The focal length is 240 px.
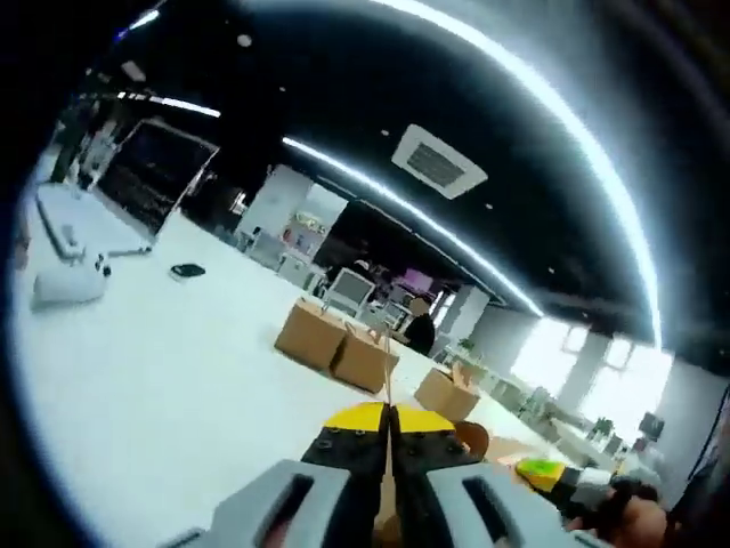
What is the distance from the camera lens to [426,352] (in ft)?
8.39

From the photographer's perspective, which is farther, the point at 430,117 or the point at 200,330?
the point at 430,117

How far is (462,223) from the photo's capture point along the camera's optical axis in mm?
3532

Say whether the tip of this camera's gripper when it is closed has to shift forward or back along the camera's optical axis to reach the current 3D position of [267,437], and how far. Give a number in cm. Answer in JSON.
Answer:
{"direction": "forward", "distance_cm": 4.5}

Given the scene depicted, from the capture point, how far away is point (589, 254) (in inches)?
83.07

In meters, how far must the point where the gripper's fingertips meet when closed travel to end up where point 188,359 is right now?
0.21

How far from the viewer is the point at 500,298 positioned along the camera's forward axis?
570.1 cm

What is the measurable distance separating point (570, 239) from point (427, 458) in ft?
10.20

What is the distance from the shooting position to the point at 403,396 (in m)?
0.48

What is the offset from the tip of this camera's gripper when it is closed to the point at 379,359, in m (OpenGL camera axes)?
(-0.004, -0.060, -0.281)

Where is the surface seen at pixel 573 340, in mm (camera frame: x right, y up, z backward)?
(4011, -967, -3864)

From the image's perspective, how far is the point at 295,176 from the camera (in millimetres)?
4679

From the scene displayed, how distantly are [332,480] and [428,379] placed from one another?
1.644ft

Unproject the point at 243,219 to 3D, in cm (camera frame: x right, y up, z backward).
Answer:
(-306.4, 164.9, -448.4)

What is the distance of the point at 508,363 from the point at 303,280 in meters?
4.80

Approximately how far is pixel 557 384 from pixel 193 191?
8.62 metres

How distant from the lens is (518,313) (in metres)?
5.54

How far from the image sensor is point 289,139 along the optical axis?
331.7 centimetres

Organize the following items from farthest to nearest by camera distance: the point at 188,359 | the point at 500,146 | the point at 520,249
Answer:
the point at 520,249 → the point at 500,146 → the point at 188,359

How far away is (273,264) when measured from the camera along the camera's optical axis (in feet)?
9.98

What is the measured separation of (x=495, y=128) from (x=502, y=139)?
131mm

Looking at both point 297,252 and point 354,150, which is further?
point 297,252

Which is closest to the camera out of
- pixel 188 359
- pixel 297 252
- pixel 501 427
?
pixel 188 359

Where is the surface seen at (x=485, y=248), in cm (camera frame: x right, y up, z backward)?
(178.3, 81.0, -389.3)

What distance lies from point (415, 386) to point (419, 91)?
215.5 centimetres

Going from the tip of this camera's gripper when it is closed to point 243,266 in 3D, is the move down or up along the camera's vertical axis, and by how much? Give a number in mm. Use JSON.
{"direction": "up", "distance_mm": 155}
